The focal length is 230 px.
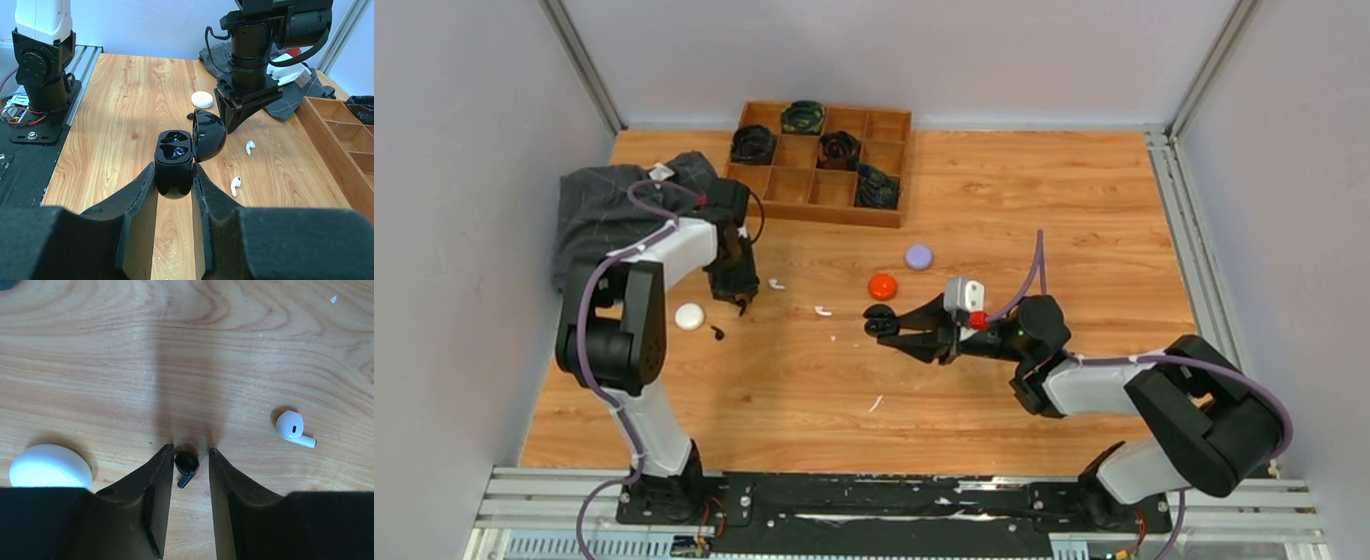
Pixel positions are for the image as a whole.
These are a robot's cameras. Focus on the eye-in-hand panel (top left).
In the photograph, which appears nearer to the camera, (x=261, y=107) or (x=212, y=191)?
(x=212, y=191)

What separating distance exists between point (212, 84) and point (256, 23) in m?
0.292

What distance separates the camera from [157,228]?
0.293 metres

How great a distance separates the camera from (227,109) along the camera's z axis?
1.293 feet

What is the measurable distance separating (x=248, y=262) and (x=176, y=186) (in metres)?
0.085

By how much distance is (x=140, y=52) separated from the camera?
68.4 cm

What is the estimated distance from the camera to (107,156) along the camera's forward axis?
37.1 centimetres

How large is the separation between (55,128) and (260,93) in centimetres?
35.0

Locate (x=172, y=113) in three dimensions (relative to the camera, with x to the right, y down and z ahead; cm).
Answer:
(-2.6, -5.2, 47.7)

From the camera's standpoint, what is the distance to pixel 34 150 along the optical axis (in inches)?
14.00

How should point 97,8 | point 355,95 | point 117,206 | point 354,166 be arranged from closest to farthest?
point 117,206
point 354,166
point 97,8
point 355,95

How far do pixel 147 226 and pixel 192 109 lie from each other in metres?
0.412

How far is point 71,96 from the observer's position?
18.20 inches

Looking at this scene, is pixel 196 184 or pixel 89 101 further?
pixel 89 101

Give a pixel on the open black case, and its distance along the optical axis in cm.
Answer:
(174, 149), 12.4 cm

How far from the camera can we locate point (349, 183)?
365mm

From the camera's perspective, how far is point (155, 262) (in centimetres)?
26.2

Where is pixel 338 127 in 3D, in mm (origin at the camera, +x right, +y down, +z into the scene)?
(307, -22, 452)
